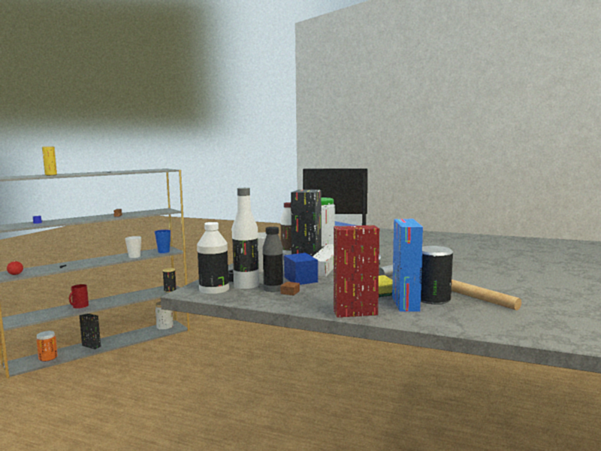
The range from the camera to the box located at (306, 222) is 4.5 ft.
In camera coordinates, point (331, 402) has a depth of 6.6 ft.
The depth at point (420, 250) is 3.2 ft.
A string stretched from the block located at (290, 288) to point (184, 408) would measure 3.7 ft.
The block located at (290, 288) lies at roughly 3.6 ft from the camera.
The 3D distance between point (451, 422) and the box located at (306, 222) comes to 3.4 ft.
Along the camera's viewing axis, the bottle located at (273, 261) is 3.6 ft out.
